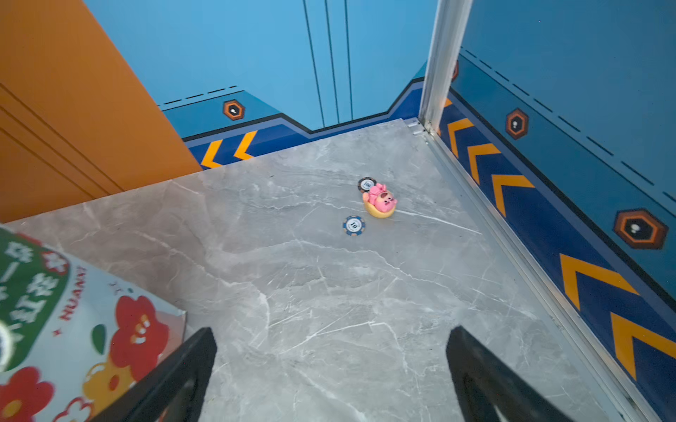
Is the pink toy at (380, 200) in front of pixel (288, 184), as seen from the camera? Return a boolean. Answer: True
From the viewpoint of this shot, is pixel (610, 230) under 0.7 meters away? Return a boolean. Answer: True
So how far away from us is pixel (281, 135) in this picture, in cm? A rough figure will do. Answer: 58 centimeters.
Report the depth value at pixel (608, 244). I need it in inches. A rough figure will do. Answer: 12 inches.
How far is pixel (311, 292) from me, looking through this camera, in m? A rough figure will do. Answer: 0.38 meters.
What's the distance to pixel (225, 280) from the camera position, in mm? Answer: 406 millimeters.
